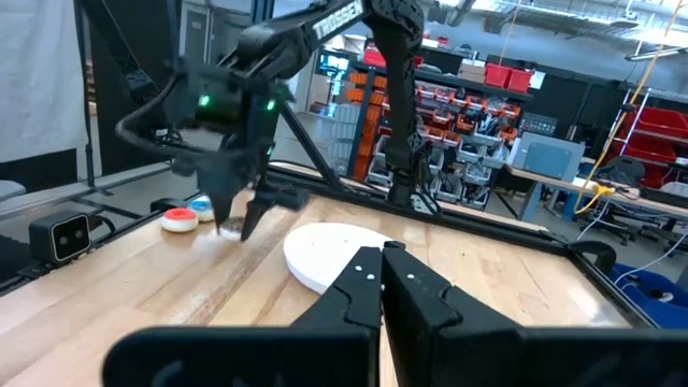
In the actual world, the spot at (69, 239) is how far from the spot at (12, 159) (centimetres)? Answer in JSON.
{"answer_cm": 198}
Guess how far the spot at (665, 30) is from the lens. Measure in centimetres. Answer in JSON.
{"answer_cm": 346}
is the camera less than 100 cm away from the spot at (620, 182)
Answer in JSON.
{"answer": false}
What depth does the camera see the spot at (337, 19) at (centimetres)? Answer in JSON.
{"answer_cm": 47}
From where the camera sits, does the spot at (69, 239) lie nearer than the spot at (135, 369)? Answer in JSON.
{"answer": false}
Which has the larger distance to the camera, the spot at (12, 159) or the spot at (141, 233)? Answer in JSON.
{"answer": "spot at (12, 159)"}
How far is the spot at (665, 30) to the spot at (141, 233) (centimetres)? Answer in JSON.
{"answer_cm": 490}
